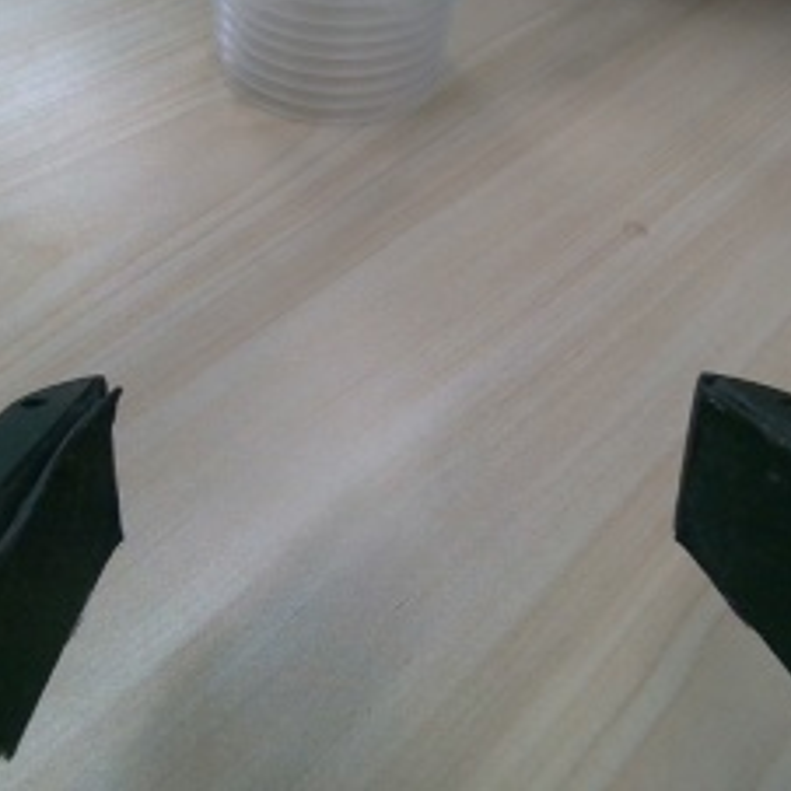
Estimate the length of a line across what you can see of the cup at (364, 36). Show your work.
Real size ≈ 6.5 cm
Edges: (218, 36), (446, 36)
Size in pixels = 446 - 218 = 228 px
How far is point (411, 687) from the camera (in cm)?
13.5
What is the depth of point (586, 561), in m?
0.150
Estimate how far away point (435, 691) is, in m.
0.135
